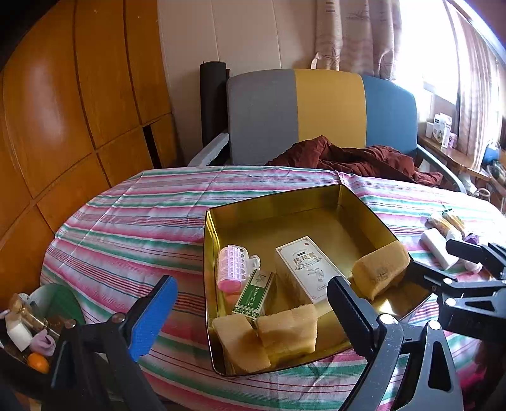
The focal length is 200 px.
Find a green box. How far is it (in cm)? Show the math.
Pixel: (256, 295)
Edge pixels: (243, 288), (265, 299)
Size in pixels = sqrt((265 - 243)**2 + (299 - 288)**2) = 25 px
Real size ~ 3.0 cm
Depth = focal length * real size / size in pixels = 200 * 3.0 / 25 = 24.0 cm
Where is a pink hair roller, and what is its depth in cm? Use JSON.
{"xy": [232, 268], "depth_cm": 25.7}
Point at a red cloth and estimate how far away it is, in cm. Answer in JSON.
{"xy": [348, 157], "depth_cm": 60.1}
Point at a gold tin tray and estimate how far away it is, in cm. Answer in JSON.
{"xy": [278, 202], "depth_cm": 36.8}
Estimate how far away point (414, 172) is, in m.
0.542
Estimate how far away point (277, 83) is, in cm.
82.9
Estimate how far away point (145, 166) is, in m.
1.003
